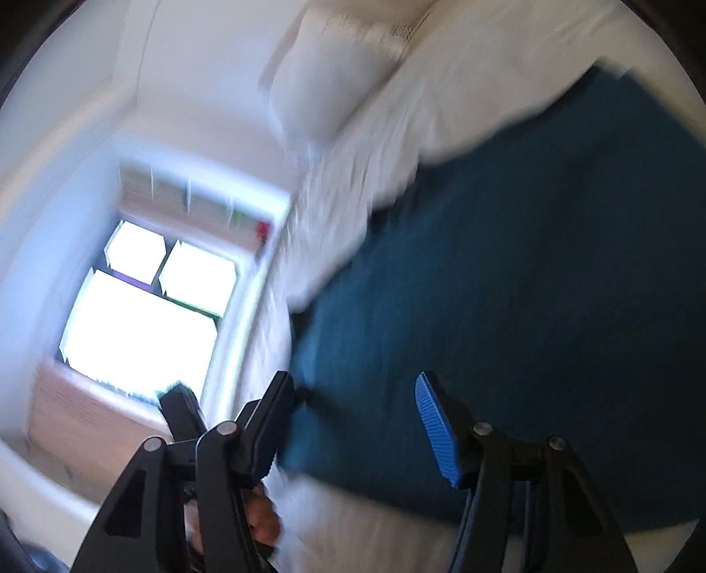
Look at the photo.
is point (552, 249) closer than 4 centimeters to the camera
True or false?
False.
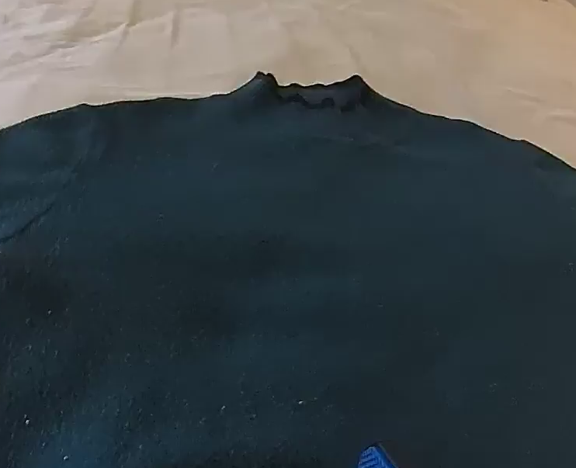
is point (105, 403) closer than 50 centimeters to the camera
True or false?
True.
